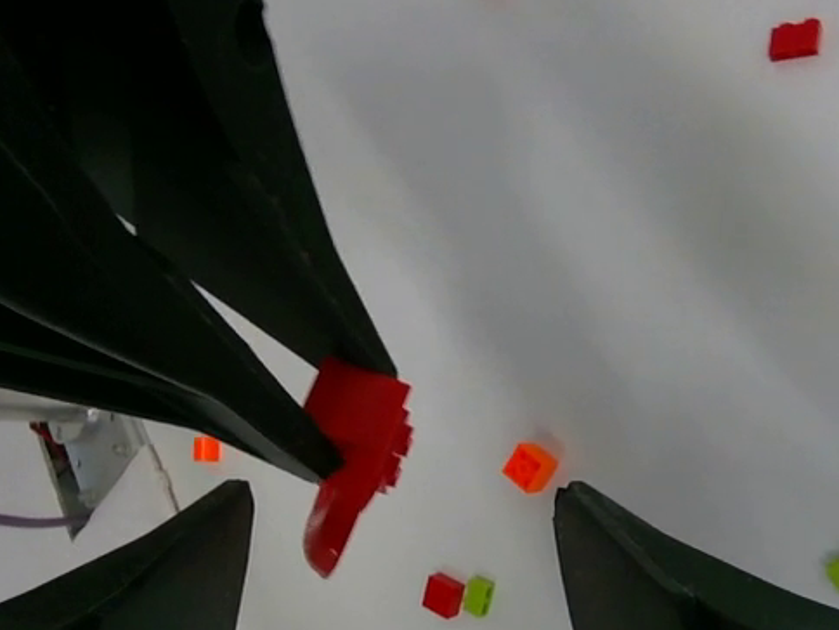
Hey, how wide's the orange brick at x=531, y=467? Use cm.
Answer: Best guess: 1.9 centimeters.
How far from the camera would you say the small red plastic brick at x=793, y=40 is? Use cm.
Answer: About 24.6 centimeters from the camera.
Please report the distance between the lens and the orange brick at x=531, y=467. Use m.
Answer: Approximately 0.293 meters.
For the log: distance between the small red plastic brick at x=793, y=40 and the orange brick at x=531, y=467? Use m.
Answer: roughly 0.189 meters
